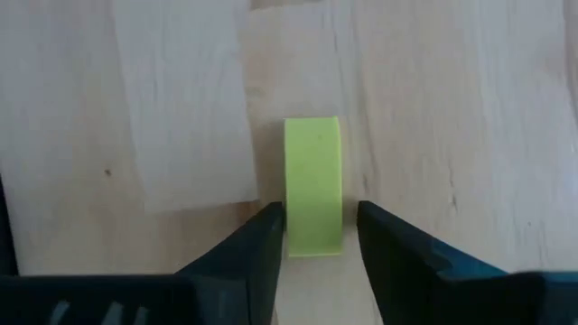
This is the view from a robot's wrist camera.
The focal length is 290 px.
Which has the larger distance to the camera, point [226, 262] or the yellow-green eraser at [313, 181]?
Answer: The yellow-green eraser at [313, 181].
